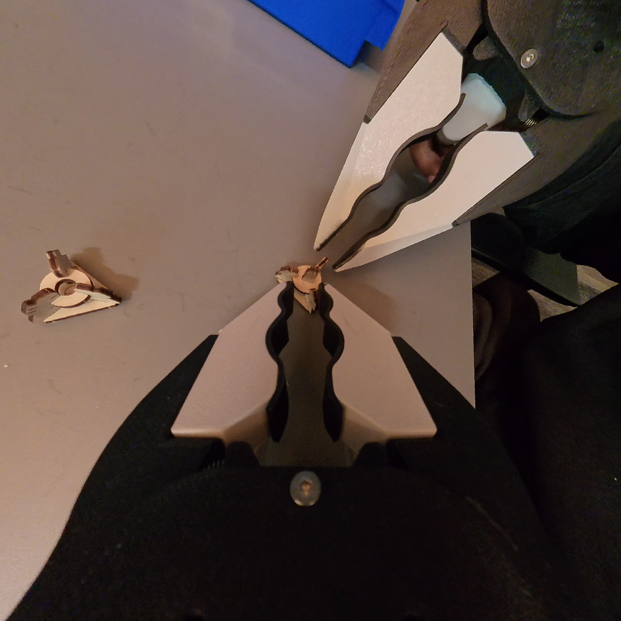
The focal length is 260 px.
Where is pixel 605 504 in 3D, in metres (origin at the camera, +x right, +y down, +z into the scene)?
(0.186, 0.122, 0.164)

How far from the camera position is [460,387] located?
0.188 metres

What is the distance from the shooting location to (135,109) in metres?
0.158

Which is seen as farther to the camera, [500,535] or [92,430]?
[92,430]

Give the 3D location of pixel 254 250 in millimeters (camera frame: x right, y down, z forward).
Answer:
(-35, -37, 161)

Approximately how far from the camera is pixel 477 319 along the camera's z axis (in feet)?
1.066

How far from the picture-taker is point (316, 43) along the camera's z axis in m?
0.235

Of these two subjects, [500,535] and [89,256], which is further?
[89,256]

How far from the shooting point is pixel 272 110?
198 millimetres

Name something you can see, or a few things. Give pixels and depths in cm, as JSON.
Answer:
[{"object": "grey bench", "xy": [168, 151], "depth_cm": 15.8}, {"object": "blue bin", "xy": [336, 27], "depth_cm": 22.0}]

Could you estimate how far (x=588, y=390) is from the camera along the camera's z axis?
0.662ft

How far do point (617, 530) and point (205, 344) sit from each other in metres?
0.261

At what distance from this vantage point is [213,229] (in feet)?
0.509

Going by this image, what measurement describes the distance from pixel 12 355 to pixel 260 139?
183 mm

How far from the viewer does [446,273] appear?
217mm

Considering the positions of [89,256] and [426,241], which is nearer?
[89,256]

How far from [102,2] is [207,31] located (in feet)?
0.211
